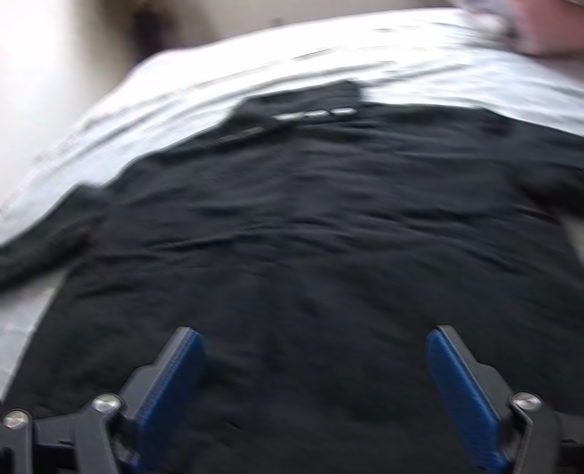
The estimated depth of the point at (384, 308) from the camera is 27.2 cm.
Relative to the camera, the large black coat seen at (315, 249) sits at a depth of 33.7 cm.
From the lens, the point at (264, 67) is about 88.7 cm away.
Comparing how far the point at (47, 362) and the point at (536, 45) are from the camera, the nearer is the point at (47, 362).
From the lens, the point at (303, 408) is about 23.0 cm away.
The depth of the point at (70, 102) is 162.7 cm.
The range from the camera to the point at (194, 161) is 53.0 cm.
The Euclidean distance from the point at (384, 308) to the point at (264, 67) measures 82.2 cm.
